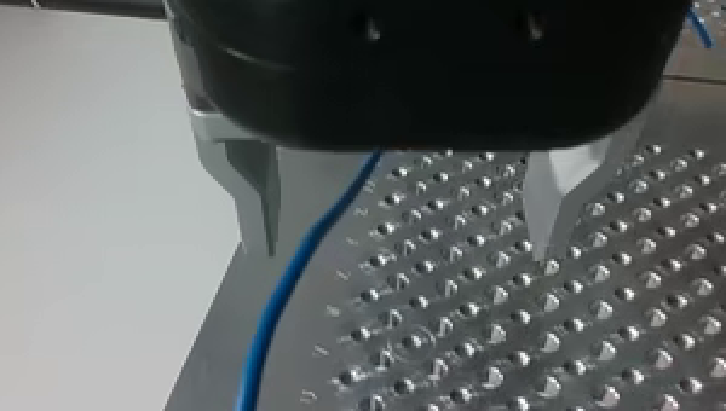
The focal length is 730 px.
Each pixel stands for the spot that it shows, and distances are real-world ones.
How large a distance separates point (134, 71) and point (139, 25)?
0.212m

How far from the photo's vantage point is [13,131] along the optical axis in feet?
4.902

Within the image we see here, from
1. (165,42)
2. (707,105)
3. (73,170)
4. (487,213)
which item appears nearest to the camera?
(487,213)

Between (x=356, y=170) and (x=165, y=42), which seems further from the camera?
(x=165, y=42)

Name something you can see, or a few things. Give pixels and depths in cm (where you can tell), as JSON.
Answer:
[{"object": "thin blue cable", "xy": [277, 313]}, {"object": "perforated metal counter", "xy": [615, 354], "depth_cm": 27.6}]

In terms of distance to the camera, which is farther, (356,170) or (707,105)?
(707,105)

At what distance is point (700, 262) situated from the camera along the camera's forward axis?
311 mm

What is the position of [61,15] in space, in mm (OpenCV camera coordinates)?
(-757, -478, 1844)

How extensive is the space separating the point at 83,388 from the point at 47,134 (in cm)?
65.9

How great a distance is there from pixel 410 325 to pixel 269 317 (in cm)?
5.5

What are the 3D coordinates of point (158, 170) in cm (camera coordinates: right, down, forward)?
(-39.1, -6.7, 139.9)

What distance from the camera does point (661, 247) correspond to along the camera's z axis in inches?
12.46

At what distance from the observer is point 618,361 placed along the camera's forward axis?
273 millimetres

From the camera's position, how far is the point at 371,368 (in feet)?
0.891

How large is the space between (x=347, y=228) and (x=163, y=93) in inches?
53.48

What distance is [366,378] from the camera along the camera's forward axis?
10.58 inches

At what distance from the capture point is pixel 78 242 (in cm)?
125.1

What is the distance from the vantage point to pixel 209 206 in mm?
1320
